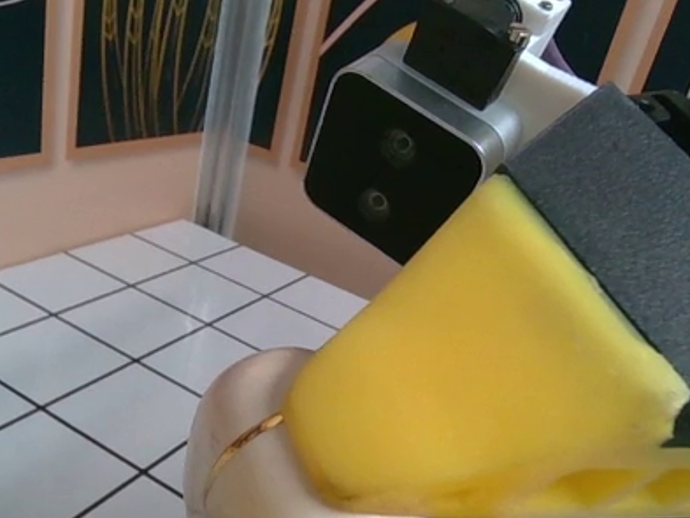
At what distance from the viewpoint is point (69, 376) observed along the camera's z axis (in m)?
0.54

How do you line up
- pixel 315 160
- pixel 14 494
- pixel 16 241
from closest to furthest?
pixel 315 160 → pixel 14 494 → pixel 16 241

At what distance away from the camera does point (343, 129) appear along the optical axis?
17.0 cm

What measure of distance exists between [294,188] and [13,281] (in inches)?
14.40

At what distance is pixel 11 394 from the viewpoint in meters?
0.50

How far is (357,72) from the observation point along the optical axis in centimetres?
16.2

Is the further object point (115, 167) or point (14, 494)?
point (115, 167)

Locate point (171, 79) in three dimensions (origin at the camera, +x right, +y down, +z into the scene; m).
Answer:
(-0.198, -0.202, 0.803)

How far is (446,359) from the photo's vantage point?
7.3 cm

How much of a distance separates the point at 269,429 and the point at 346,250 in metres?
0.80

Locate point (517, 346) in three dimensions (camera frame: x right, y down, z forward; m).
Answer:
(0.018, 0.009, 0.071)

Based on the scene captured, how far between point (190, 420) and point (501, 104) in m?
0.42

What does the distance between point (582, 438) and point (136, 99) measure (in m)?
0.76

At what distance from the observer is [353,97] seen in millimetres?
165

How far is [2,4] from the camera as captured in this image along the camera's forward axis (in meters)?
0.59

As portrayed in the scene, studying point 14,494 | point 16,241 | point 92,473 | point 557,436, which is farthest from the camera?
point 16,241

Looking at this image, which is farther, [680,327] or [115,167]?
[115,167]

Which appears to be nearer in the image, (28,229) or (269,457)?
(269,457)

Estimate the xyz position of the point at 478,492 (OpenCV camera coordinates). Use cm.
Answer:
(1.4, 2.5, 7.2)

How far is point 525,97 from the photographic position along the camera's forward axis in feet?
0.53

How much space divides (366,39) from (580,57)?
0.768ft

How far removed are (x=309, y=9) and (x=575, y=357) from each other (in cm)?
81.9

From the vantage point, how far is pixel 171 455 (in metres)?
0.48
